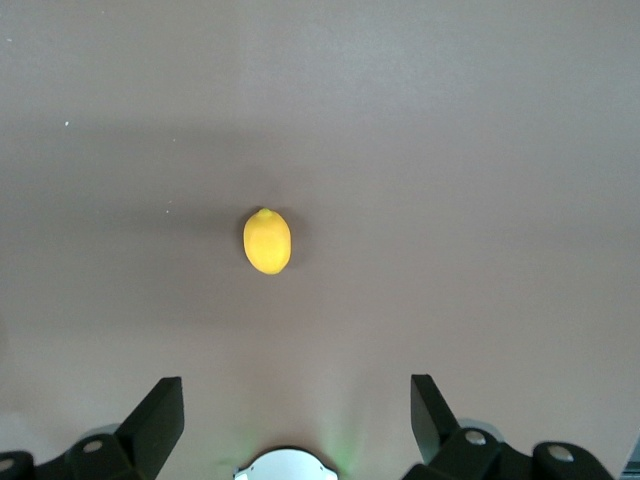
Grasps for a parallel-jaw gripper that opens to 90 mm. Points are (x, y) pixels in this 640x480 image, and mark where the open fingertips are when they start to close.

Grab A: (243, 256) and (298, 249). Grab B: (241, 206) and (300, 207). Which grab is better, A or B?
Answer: A

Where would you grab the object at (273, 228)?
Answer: [[237, 238], [298, 238]]

